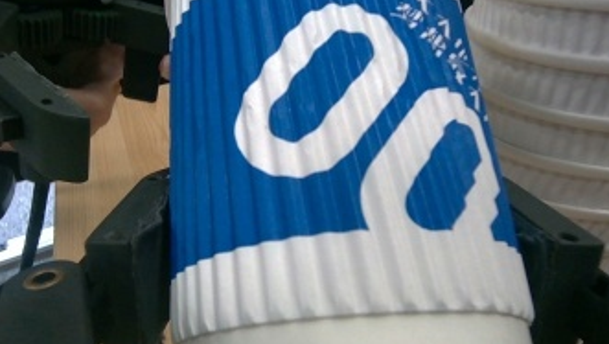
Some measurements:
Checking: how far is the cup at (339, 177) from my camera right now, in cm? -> 5.8 centimeters from the camera.
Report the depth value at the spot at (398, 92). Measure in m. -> The spot at (398, 92) sits about 0.063 meters away.
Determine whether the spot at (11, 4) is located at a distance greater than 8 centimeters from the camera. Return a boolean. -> true
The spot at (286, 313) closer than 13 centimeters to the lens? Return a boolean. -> true
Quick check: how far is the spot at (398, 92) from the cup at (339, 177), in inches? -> Just about 0.7 inches.
